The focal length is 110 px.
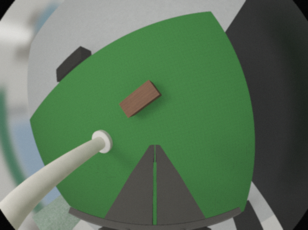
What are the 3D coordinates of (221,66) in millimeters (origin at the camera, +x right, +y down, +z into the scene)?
(208, -153, 281)

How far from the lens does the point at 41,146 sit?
0.578m

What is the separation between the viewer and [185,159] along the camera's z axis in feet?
1.129

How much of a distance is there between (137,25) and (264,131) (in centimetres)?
171.2

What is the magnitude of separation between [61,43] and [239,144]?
3109 mm

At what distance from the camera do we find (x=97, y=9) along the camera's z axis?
1238 millimetres

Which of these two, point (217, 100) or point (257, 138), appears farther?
point (257, 138)

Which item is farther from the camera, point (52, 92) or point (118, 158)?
point (52, 92)

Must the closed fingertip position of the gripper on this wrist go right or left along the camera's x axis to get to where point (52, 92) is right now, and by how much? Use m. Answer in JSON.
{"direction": "left", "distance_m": 0.586}

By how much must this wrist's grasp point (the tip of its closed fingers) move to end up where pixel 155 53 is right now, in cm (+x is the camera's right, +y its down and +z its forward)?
(0.3, -23.1, 18.6)

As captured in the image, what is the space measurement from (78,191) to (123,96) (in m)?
0.747

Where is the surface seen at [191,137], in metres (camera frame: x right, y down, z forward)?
(0.117, 0.070, 0.331)

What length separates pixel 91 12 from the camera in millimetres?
1265

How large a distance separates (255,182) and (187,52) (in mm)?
900

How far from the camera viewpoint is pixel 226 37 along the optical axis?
0.846 feet

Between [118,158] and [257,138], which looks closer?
[118,158]

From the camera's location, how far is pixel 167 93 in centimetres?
32.8

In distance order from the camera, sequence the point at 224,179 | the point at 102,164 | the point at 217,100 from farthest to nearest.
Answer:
the point at 102,164, the point at 224,179, the point at 217,100

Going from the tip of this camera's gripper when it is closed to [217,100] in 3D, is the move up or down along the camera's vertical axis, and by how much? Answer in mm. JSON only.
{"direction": "up", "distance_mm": 83}

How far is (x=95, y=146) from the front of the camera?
32.0 centimetres

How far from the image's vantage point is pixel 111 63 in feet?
1.150

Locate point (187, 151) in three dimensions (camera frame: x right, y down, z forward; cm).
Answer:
(10.7, 11.8, 33.9)

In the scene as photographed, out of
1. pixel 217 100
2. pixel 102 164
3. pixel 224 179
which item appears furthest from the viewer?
pixel 102 164

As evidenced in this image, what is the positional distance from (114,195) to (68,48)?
2.486m

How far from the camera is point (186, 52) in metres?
0.298

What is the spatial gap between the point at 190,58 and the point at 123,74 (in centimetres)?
22.0

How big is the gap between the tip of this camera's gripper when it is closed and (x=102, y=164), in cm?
40.8
